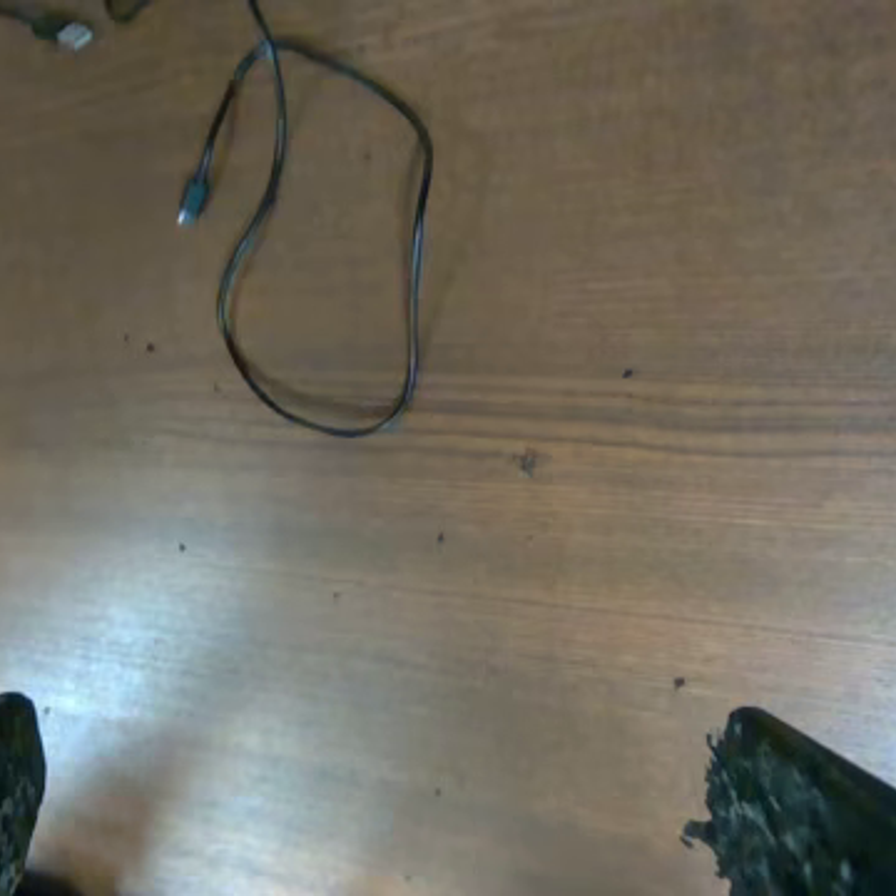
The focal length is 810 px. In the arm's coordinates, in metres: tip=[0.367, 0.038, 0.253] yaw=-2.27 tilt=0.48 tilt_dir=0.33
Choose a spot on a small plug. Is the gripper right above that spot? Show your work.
Small plug: at (197, 190)
Spot straight below the gripper: (649, 422)
Error right in the image ≈ -0.217 m
Error up in the image ≈ 0.100 m
Image right, in the arm's axes = (cos(yaw), sin(yaw)) = (cos(-2.27), sin(-2.27)) = (-0.644, -0.765)
Image up, in the arm's axes = (-sin(yaw), cos(yaw)) = (0.765, -0.644)
Move = error right × image right + error up × image up = -0.217 × (-0.644, -0.765) + 0.100 × (0.765, -0.644) = (0.216, 0.102) m
Goal = tip + move = (0.367, 0.038) + (0.216, 0.102) = (0.583, 0.140) m
Distance to move = √(0.216² + 0.102²) = 0.239 m
Lined up (within 0.02 m)? 0.239 ≥ 0.02, so no
